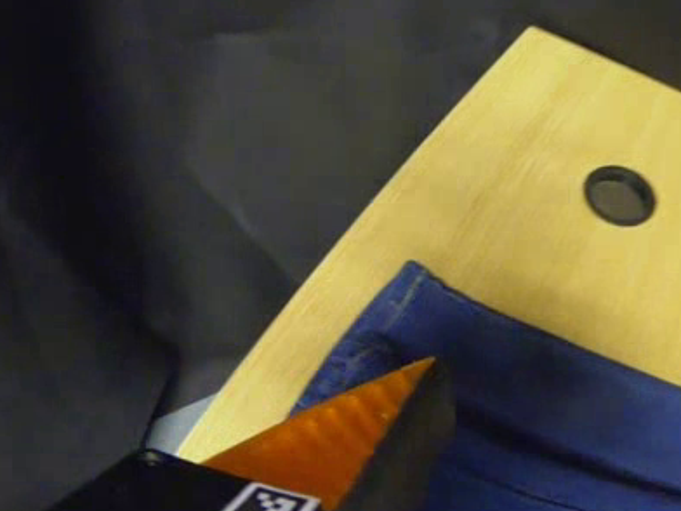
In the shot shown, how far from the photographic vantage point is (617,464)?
10.86 inches

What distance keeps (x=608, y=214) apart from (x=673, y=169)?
0.08 m

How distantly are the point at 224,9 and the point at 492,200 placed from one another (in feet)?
1.19

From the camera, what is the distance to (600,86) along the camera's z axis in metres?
0.42

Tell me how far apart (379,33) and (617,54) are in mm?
244

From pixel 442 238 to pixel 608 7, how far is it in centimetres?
25.6

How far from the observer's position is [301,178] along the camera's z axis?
0.71m

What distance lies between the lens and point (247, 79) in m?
0.59

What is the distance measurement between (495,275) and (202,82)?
42.4 centimetres

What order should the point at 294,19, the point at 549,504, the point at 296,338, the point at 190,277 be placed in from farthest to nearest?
the point at 190,277
the point at 294,19
the point at 296,338
the point at 549,504

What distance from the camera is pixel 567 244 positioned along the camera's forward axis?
35.8 cm

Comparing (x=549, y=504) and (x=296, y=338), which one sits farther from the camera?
(x=296, y=338)

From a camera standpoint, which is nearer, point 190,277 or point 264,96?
point 264,96

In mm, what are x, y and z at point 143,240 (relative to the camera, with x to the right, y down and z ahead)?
(-277, -8, 740)

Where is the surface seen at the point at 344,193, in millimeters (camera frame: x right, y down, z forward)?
(5, -90, 730)

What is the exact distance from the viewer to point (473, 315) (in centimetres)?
33.3

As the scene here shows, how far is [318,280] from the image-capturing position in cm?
36.0

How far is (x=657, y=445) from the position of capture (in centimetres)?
27.7

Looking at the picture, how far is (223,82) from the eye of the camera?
597 mm

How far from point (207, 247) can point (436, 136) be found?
497 millimetres

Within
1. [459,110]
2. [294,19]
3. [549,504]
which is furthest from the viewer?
[294,19]

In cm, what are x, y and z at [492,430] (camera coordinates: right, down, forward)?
(7.6, 11.4, 29.7)

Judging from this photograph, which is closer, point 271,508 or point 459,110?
point 271,508
